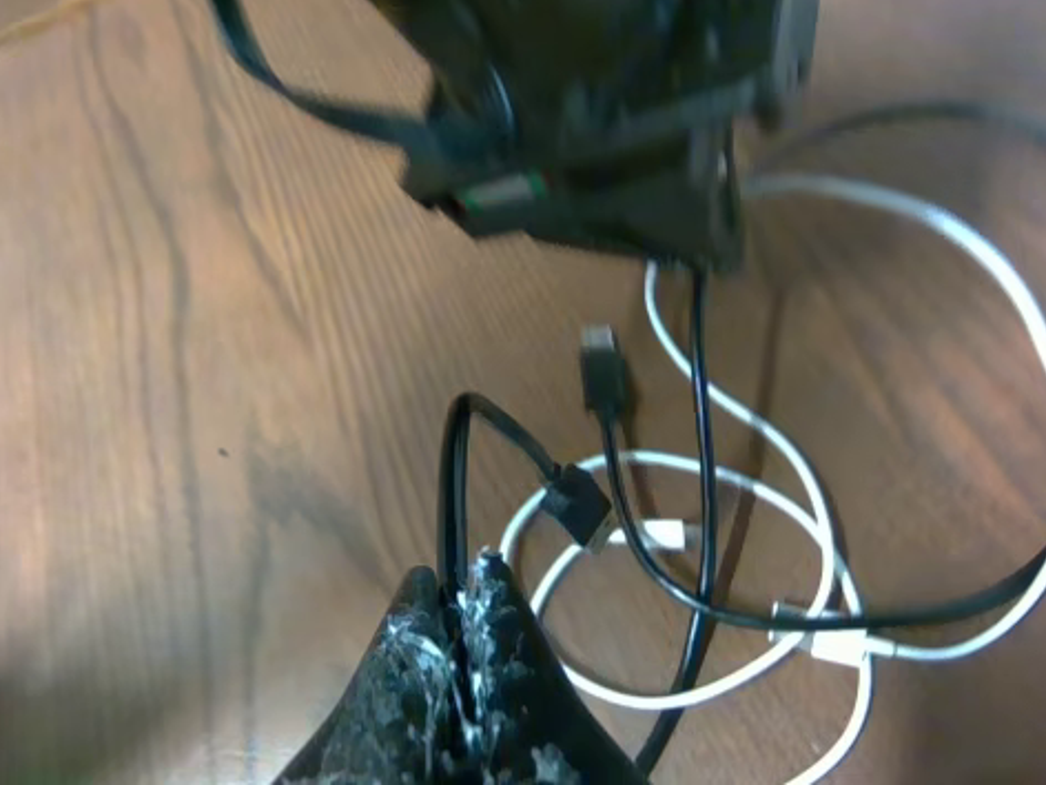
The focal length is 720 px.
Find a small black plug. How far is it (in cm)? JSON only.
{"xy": [577, 504], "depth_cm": 25.8}
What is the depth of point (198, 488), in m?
0.316
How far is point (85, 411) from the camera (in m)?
0.357
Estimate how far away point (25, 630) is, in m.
0.305
